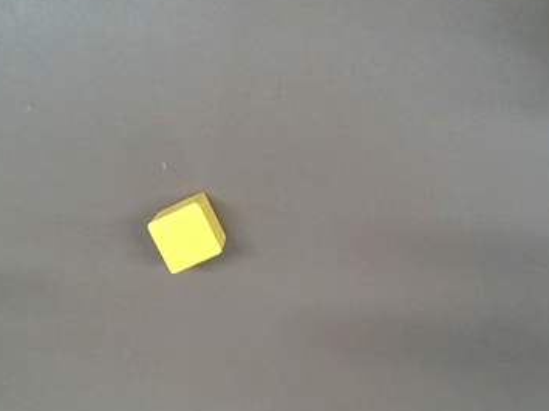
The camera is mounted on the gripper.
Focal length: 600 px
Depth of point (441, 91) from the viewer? 53.7 centimeters
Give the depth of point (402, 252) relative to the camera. 56.4 centimeters
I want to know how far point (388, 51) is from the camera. 53.1 centimeters
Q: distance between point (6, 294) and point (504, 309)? 48.5 centimeters
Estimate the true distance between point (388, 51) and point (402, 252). 18.1 centimeters
